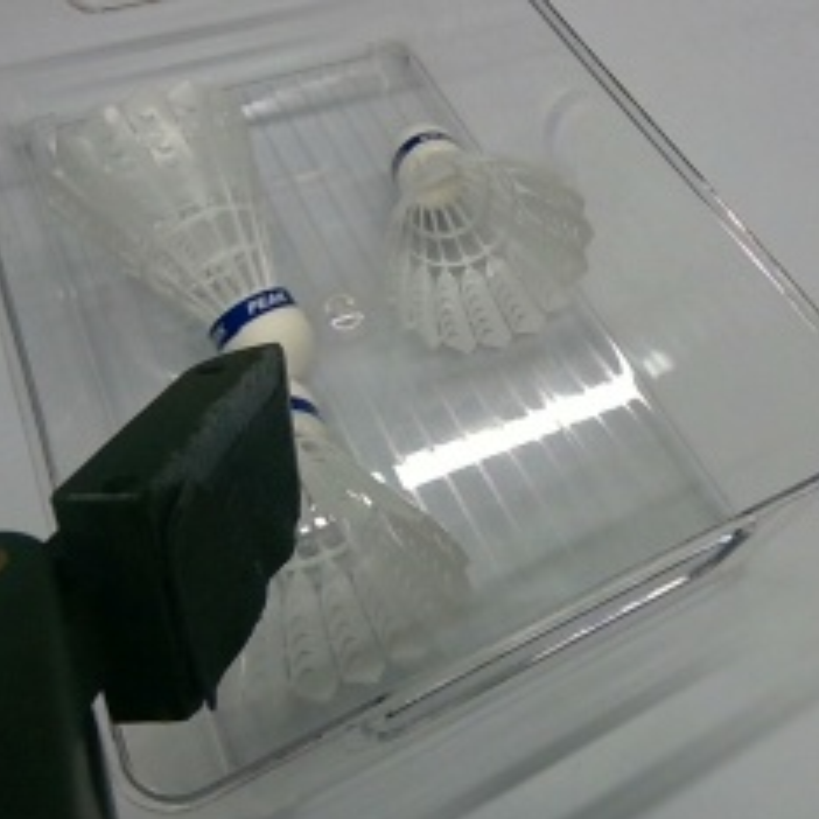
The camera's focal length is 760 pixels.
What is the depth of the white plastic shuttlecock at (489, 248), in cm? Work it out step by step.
Physical size ≈ 5.8 cm
Edges: (485, 345), (493, 160)
Size in pixels = √((493 - 485)² + (345 - 160)²) = 185 px
Depth = focal length · physical size / size in pixels = 760 · 5.8 / 185 = 23.8 cm
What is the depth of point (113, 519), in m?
0.07
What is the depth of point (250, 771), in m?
0.18
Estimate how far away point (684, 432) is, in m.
0.24
